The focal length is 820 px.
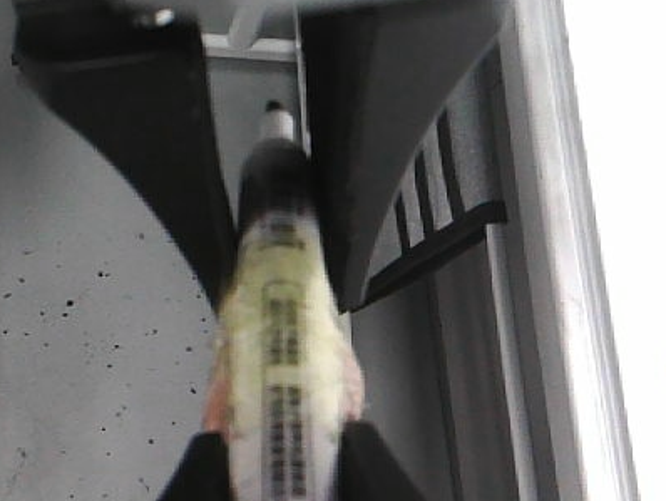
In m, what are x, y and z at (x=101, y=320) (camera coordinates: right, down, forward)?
(-0.300, 0.091, 1.045)

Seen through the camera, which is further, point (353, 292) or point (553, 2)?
point (553, 2)

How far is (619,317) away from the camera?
0.310 m

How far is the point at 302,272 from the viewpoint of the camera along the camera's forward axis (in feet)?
0.385

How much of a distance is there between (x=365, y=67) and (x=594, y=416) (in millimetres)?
233

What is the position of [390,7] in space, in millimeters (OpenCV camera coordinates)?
(7, -30, 102)

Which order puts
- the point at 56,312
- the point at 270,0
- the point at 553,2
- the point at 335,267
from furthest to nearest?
the point at 56,312 → the point at 553,2 → the point at 335,267 → the point at 270,0

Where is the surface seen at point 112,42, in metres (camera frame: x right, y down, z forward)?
(-0.028, -0.026, 0.103)

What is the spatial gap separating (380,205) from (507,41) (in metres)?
0.256

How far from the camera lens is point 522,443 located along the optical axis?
0.409m

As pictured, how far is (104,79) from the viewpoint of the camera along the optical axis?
0.345 ft

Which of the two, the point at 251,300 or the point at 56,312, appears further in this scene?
the point at 56,312

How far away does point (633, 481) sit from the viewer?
0.970 feet

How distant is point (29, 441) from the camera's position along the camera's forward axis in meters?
0.978

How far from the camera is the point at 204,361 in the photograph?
3.500ft

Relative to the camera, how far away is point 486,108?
43.0 centimetres

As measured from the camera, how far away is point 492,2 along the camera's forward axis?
0.111 meters

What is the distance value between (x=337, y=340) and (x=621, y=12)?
27.4 cm

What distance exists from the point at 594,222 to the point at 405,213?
231 mm

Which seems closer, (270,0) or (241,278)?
(270,0)

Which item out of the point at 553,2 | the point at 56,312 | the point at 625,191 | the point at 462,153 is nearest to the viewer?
the point at 625,191

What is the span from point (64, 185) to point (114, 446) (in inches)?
13.88

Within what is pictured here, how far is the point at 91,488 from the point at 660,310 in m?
0.839
